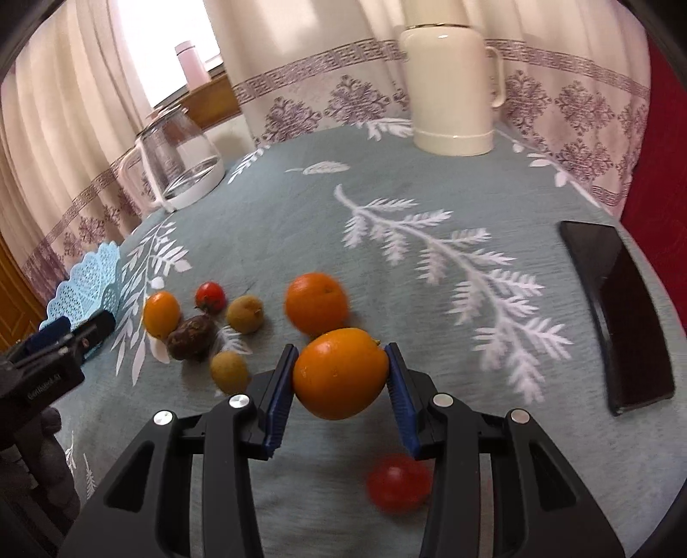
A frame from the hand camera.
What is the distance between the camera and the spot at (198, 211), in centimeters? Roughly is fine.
37
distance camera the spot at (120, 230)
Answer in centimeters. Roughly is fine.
63
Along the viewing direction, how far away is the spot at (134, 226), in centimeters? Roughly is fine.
67
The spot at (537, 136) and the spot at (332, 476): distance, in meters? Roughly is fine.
0.79
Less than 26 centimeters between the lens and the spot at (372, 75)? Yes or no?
No.
